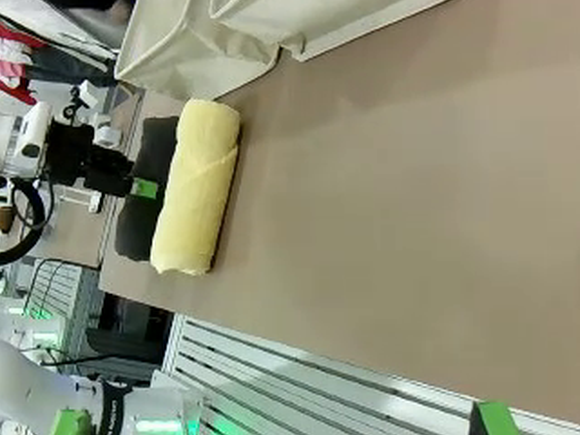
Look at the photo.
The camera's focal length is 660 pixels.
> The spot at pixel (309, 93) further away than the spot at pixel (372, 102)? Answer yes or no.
Yes.
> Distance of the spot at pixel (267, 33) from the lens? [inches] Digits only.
27.2
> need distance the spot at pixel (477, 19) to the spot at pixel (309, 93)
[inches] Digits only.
9.8
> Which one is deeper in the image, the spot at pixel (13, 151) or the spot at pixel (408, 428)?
spot at pixel (13, 151)
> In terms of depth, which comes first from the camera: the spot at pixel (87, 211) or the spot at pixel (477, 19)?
spot at pixel (477, 19)
